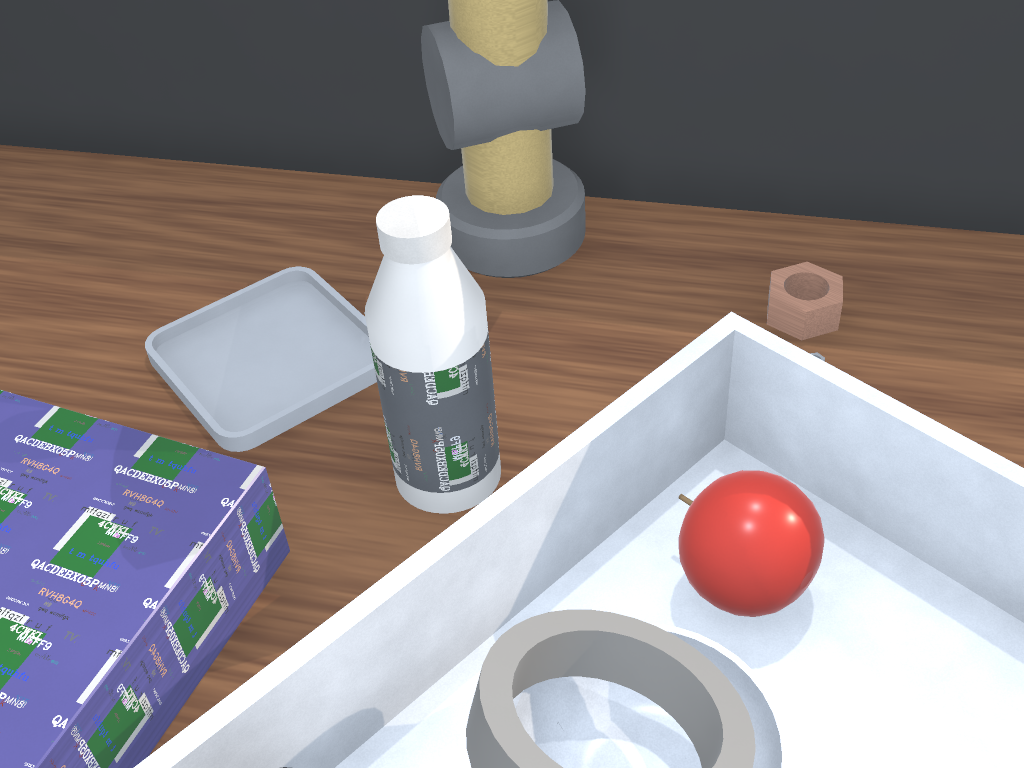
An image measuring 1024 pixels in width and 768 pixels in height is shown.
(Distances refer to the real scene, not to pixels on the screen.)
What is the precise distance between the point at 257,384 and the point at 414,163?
0.209m

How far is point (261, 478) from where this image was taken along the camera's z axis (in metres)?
0.513

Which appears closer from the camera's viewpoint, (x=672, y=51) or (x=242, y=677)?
(x=242, y=677)

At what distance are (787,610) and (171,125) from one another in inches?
20.70

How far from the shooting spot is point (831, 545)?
0.535 m

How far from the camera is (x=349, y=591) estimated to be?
0.535 m

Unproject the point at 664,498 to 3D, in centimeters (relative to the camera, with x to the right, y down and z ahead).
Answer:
(7.3, 5.5, 56.1)

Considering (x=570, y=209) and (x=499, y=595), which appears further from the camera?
(x=570, y=209)

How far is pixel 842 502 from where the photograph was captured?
0.545 meters

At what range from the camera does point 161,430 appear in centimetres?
61.9

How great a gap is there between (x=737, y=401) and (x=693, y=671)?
0.166 m

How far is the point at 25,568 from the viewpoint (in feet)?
1.572

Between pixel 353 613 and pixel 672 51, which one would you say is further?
pixel 672 51

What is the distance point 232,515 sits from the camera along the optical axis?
1.632ft

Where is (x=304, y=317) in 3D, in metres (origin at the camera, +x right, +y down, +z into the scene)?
(-0.119, -0.038, 0.676)

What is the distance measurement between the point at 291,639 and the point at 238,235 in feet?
1.034

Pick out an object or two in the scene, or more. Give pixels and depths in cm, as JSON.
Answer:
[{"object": "nut", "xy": [805, 300], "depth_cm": 63.4}]

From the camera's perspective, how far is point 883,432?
50.1 cm
